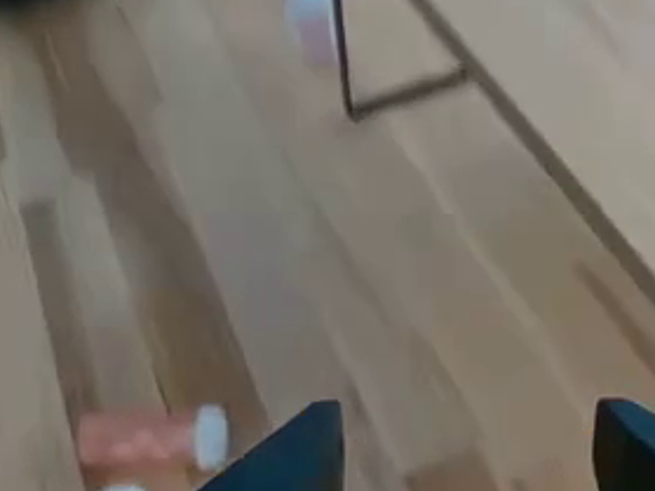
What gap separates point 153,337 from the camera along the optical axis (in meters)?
0.40

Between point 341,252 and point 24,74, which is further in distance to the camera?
point 24,74

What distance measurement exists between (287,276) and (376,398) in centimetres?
8.9

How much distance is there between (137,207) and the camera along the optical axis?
455mm

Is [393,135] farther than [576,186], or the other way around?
[393,135]

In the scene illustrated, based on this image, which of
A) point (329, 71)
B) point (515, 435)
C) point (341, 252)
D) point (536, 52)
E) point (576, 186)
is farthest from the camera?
point (329, 71)

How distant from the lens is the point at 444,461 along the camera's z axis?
0.34 meters

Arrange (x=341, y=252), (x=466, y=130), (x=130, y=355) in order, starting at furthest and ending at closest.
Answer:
1. (x=466, y=130)
2. (x=341, y=252)
3. (x=130, y=355)

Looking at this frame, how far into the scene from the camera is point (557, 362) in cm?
36.3

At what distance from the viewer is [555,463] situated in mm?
330

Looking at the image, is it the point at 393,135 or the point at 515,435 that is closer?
the point at 515,435

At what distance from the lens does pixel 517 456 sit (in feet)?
1.10

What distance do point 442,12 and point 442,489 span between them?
0.662 feet

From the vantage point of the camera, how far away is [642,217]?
232 millimetres

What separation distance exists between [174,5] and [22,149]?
0.16m

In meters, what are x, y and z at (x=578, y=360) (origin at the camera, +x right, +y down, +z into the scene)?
(0.124, 0.057, 0.362)

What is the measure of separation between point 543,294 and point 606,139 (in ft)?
0.49

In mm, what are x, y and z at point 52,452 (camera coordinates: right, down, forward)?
(-125, 96, 361)

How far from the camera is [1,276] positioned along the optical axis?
1.418 ft

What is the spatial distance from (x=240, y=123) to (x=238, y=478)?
16.86 inches

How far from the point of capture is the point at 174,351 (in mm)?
390

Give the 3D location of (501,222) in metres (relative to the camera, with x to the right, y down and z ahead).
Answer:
(0.098, -0.013, 0.422)

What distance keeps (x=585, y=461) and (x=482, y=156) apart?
199 mm
